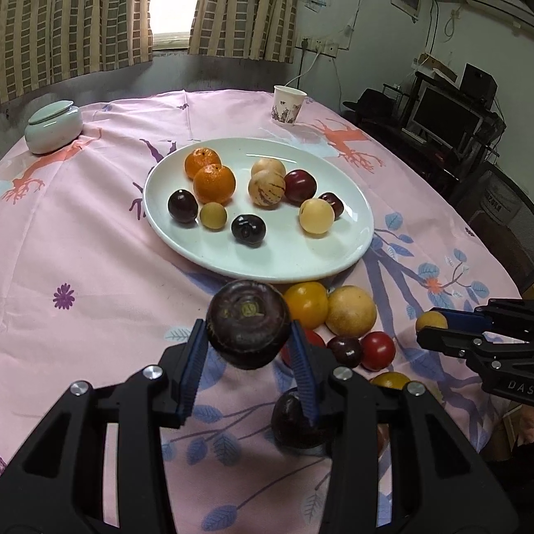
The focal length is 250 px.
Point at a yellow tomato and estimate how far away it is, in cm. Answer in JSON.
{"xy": [307, 301], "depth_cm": 18.0}
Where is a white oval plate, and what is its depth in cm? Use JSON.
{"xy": [288, 254], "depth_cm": 24.1}
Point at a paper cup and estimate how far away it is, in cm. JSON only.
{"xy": [288, 99], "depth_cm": 43.7}
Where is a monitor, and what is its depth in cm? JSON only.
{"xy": [432, 116], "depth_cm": 100.0}
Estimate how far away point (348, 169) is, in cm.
38.5
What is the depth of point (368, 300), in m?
0.188
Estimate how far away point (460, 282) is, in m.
0.245
